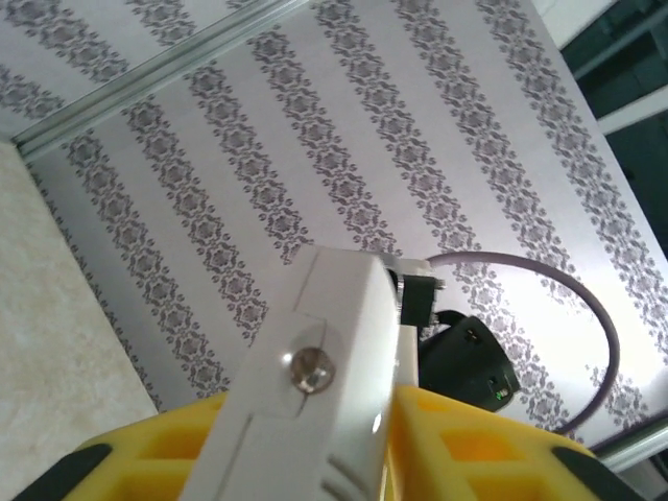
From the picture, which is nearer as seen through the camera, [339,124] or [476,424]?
[476,424]

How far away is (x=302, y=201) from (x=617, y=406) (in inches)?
28.43

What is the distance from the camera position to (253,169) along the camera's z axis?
76.5 cm

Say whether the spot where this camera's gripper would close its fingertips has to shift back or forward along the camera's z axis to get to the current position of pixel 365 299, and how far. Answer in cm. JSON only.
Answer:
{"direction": "back", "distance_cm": 1.9}

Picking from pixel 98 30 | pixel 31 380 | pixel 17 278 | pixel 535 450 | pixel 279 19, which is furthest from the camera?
pixel 279 19

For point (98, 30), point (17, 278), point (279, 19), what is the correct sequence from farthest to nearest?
point (279, 19) → point (98, 30) → point (17, 278)

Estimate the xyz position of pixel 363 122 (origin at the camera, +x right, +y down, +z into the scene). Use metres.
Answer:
(0.068, -0.243, 0.759)

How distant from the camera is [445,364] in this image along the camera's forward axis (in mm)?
252

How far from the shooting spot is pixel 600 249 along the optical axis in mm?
762

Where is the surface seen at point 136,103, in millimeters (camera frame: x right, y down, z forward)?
(-359, -282, 765)

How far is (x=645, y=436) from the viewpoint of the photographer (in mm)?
778

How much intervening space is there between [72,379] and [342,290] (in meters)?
0.615

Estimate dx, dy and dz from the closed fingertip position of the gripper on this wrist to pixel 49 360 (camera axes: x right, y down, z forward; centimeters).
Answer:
(-36.6, 10.6, 44.0)

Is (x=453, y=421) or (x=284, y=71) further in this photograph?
(x=284, y=71)

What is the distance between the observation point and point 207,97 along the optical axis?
2.502 ft

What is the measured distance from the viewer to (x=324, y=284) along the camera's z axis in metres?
0.077

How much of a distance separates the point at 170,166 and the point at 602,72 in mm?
3086

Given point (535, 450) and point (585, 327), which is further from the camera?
point (585, 327)

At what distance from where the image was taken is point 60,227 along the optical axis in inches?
30.33

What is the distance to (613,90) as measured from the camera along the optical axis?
8.947 ft

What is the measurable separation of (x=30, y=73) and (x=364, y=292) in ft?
2.538

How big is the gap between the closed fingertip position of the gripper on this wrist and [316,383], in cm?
3.4

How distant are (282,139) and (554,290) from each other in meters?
0.587

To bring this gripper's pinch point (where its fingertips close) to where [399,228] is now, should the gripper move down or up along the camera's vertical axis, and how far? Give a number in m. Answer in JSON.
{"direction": "up", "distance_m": 0.082}

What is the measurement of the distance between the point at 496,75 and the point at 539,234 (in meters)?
0.304

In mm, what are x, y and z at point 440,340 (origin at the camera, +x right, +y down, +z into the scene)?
(74, 56, 266)

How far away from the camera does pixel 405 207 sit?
30.01 inches
